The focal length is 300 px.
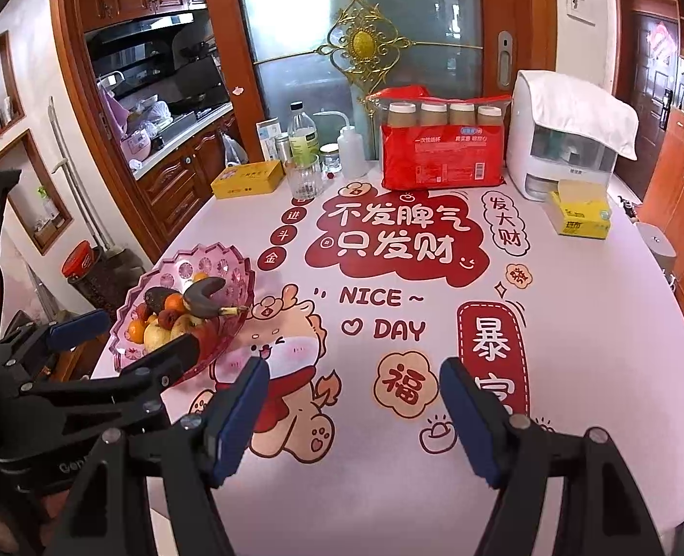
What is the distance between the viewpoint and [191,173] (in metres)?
1.548

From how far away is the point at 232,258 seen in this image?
1.519ft

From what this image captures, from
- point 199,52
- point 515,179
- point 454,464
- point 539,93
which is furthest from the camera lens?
point 199,52

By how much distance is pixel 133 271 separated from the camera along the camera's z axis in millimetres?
1349

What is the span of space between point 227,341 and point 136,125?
5.321 feet

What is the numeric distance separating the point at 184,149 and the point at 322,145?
46.47 inches

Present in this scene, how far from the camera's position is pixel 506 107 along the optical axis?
1.686 ft

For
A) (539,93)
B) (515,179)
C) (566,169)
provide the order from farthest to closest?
(515,179) → (566,169) → (539,93)

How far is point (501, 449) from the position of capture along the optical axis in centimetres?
6.4

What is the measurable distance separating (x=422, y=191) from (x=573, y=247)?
352 millimetres

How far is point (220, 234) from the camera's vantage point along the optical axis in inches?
24.64

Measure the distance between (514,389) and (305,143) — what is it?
67.3 cm

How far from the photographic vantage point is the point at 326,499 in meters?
0.258

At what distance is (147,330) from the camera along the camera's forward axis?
0.368 metres

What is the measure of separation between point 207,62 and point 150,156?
1022 millimetres

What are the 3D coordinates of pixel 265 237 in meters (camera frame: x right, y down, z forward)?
(-0.157, -0.081, 0.587)

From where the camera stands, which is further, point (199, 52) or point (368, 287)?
point (199, 52)

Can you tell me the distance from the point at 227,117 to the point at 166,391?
2.020 metres

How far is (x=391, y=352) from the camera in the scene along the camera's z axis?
1.236 feet

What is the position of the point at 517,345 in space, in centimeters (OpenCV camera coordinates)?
(23.9, 9.2, 34.8)

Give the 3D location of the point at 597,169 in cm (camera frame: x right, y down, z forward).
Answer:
(55.6, -24.3, 43.8)

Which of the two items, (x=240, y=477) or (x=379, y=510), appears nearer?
(x=379, y=510)

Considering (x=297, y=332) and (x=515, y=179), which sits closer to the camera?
(x=297, y=332)
